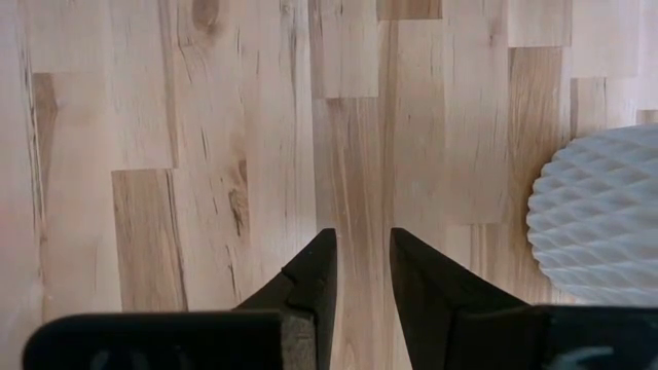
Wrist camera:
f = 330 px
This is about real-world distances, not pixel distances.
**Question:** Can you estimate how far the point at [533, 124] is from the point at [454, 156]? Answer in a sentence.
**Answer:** The straight-line distance between the point at [454, 156] and the point at [533, 124] is 5.8 cm.

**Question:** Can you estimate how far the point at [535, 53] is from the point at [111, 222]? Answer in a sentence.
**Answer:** The straight-line distance between the point at [111, 222] and the point at [535, 53] is 30.4 cm.

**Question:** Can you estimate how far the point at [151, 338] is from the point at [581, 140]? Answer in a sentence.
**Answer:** The straight-line distance between the point at [581, 140] and the point at [151, 338] is 25.1 cm.

